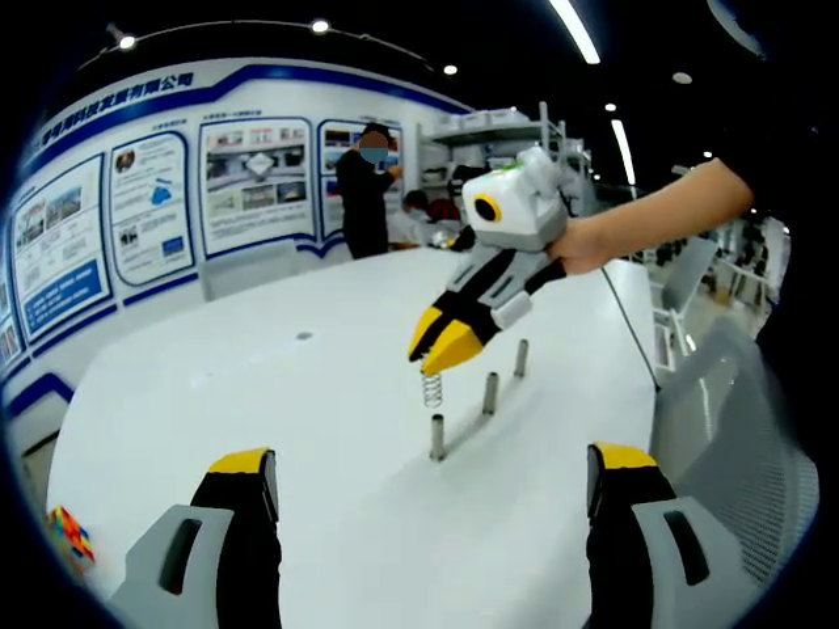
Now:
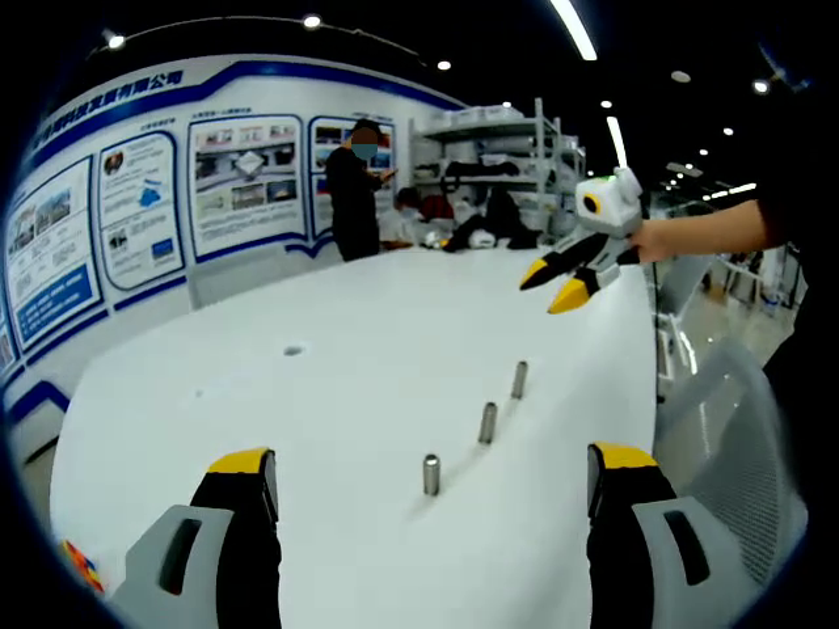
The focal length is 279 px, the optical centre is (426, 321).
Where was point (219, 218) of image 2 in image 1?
[230, 217]
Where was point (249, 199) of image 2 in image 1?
[260, 200]
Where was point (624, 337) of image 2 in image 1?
[625, 327]
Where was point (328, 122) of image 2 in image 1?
[337, 125]
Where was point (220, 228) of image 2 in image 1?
[231, 227]
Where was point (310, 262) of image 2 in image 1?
[319, 261]
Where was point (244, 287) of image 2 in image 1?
[255, 282]
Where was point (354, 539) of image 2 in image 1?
[359, 501]
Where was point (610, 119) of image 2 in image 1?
[614, 123]
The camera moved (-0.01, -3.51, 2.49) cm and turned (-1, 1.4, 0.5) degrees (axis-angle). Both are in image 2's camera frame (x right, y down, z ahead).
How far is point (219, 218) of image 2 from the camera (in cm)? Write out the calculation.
Match in image 1: (230, 217)
Lens distortion: too large to triangulate
Estimated depth ≈ 150.0 cm
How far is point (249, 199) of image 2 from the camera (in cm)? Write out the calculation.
Match in image 1: (260, 200)
Lens distortion: too large to triangulate
Estimated depth ≈ 163.7 cm
